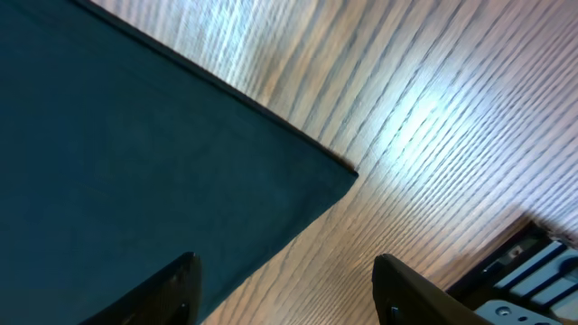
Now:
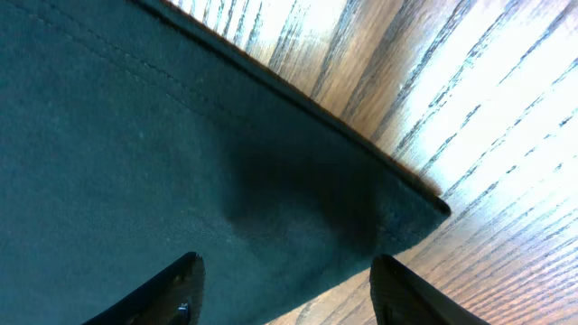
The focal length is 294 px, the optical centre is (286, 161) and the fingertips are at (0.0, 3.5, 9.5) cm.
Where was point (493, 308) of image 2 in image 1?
[395, 238]
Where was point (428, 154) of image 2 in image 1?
[345, 146]
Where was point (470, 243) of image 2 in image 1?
[374, 196]
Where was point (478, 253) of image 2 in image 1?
[379, 202]
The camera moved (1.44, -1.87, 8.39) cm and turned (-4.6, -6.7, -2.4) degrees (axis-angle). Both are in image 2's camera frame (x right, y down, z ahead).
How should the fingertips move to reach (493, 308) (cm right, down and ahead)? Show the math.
Same point in image 1: (395, 238)
Lens distortion: small
With the camera's turn undone = (395, 238) rotated by (4.6, 6.7, 2.4) degrees = (431, 222)
Disparity in y = 222 - 308 = -86 px
Pixels from centre = 222 - 161 = 61 px
Depth = (focal length × move down - pixels from centre × move ahead) / disparity = (294 × (-1.87) - 61 × 8.39) / (-86) = (-549.78 - 511.79) / (-86) = -1061.57 / (-86) = 12.3 cm
Right of the camera = (x - centre x) × depth / focal length = (493 - 286) × 12.3 / 294 = 8.7 cm
Down from the camera = (y - centre y) × depth / focal length = (308 - 161) × 12.3 / 294 = 6.2 cm
Offset = (right, down, depth) - fingertips = (8.7, 6.2, 12.3) - (0.0, 3.5, 9.5) = (8.7, 2.7, 2.8) cm
If I closed now, would that point be between the fingertips? no
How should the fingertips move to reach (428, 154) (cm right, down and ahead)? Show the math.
Same point in image 1: (345, 146)
Lens distortion: small
With the camera's turn undone = (345, 146) rotated by (4.6, 6.7, 2.4) degrees = (383, 125)
Disparity in x = 383 - 428 = -45 px
Pixels from centre = 383 - 286 = 97 px
Depth = (focal length × move right - pixels from centre × move ahead) / disparity = (294 × 1.44 - 97 × 8.39) / (-45) = (423.36 - 813.83) / (-45) = -390.47 / (-45) = 8.7 cm
Right of the camera = (x - centre x) × depth / focal length = (428 - 286) × 8.7 / 294 = 4.2 cm
Down from the camera = (y - centre y) × depth / focal length = (154 - 161) × 8.7 / 294 = -0.2 cm
Offset = (right, down, depth) - fingertips = (4.2, -0.2, 8.7) - (0.0, 3.5, 9.5) = (4.2, -3.7, -0.8) cm
If I closed now, would that point be between the fingertips? no
